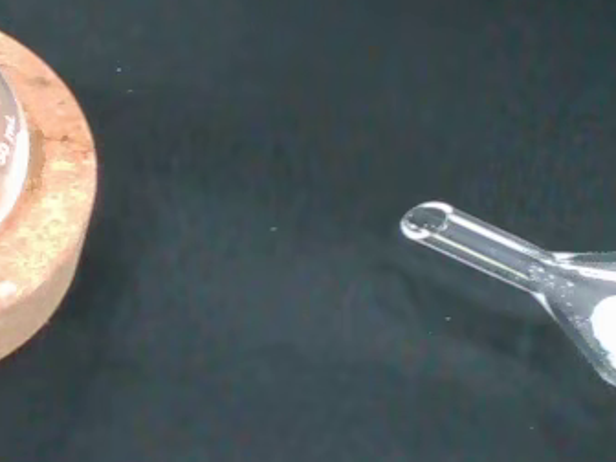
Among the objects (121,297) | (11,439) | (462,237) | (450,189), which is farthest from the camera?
(450,189)

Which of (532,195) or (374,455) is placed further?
(532,195)

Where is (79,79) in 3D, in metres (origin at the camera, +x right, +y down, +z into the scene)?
(-0.058, -0.038, 0.281)

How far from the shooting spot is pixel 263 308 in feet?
0.868

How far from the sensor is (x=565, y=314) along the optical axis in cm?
27.9

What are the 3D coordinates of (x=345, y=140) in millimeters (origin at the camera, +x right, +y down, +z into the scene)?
(10, -24, 297)

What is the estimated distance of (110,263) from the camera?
0.258 meters

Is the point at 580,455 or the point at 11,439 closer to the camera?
the point at 11,439

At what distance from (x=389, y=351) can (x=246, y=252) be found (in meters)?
0.042

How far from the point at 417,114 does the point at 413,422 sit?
0.296 feet

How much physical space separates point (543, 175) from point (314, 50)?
2.83 inches

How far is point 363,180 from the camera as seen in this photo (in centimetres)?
29.2

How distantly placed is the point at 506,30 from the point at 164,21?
0.105m

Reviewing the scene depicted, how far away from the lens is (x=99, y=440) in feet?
0.778

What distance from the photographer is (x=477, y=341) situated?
0.913ft

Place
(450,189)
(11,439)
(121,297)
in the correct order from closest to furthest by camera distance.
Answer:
(11,439)
(121,297)
(450,189)

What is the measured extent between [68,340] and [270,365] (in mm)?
46

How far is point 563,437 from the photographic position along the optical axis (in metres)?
0.273

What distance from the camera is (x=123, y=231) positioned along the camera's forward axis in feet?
0.864

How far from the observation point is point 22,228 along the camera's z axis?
222mm

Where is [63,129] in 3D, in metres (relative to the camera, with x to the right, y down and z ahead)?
(-0.052, -0.022, 0.236)

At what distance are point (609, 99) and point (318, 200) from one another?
104 mm
